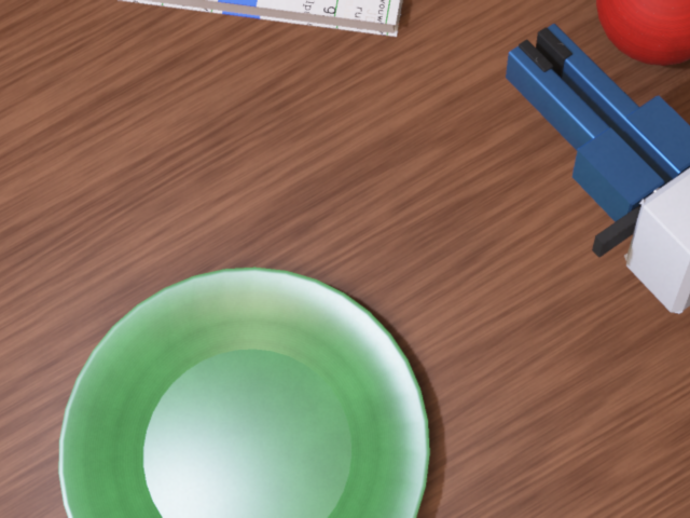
Query: In the actual world, pixel (x=122, y=373) is how far from pixel (x=280, y=10)? Use millimetres.
Result: 251 millimetres
Query: Find the depth of pixel (x=621, y=473). Use millimetres.
Result: 849 millimetres
Query: depth from camera for pixel (x=51, y=134)
Use millimetres.
Result: 934 millimetres
Query: Does pixel (x=134, y=485) fall at a range of less than 500 millimetres from the camera? (yes/no)
Result: no
Query: please estimate depth for pixel (x=280, y=10)
Use millimetres.
Result: 930 millimetres
Query: What's the range from the camera to pixel (x=261, y=420)? Use millimetres.
Result: 869 millimetres
Query: What's the spatial distance between pixel (x=621, y=473) and pixel (x=134, y=485)? Use millimetres.
Result: 285 millimetres
